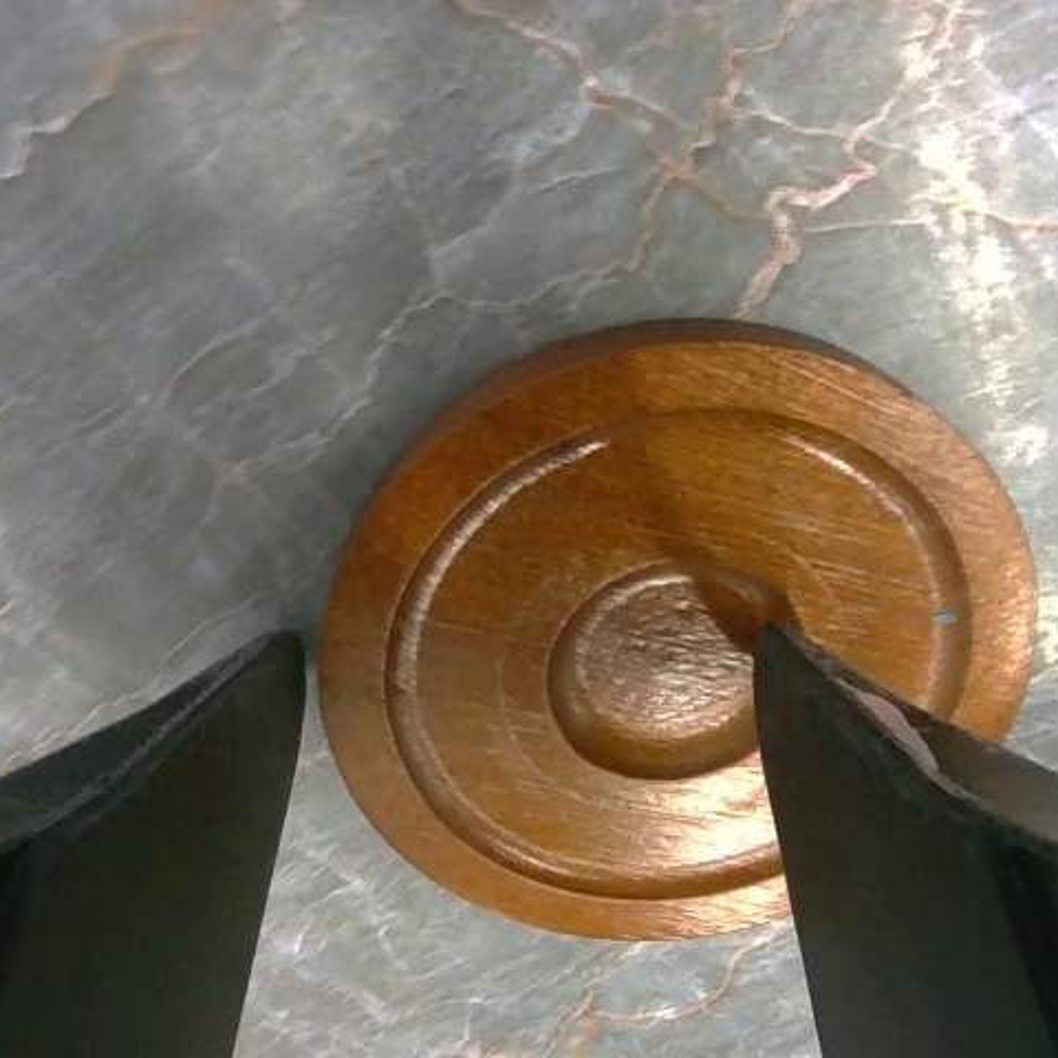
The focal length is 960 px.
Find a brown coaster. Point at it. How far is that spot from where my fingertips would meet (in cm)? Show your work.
Where the fingertips would meet: pixel (524, 651), depth ≈ 14.9 cm
Brown coaster: pixel (688, 483), depth ≈ 13.4 cm
Ahead = object depth - fingertip depth = 13.4 - 14.9 = -1.5 cm
Right of the fingertips ≈ 2.3 cm
Down from the fingertips ≈ -2.5 cm
Total distance = sqrt(ahead^2 + right^2 + down^2) = sqrt((-1.5)^2 + 2.3^2 + (-2.5)^2) = 3.7 cm
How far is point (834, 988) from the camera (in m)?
0.111
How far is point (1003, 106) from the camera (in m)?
0.121
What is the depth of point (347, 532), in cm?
14.3
